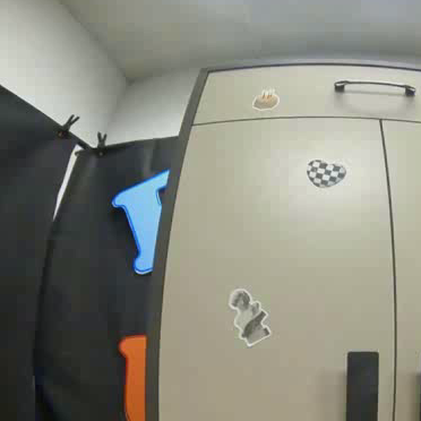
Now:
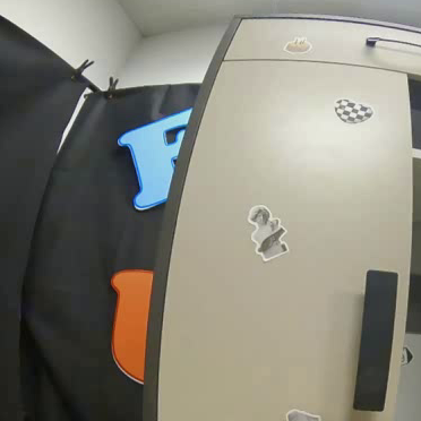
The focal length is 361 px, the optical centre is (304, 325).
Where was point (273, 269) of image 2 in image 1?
[258, 352]
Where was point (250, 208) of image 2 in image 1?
[231, 292]
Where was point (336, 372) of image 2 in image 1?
out of view
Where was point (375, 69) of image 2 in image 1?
[346, 119]
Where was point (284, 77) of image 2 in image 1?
[253, 141]
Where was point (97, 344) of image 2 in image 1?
[110, 407]
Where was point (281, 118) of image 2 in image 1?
[253, 188]
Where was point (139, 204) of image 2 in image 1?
[139, 268]
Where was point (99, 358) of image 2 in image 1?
[112, 420]
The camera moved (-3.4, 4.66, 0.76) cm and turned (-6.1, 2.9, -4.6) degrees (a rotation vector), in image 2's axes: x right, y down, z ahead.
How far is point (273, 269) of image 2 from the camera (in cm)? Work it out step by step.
Match in image 1: (258, 352)
Lens distortion: too large to triangulate
Estimated depth ≈ 34.8 cm
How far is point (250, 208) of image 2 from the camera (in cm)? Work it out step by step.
Match in image 1: (231, 292)
Lens distortion: too large to triangulate
Estimated depth ≈ 34.4 cm
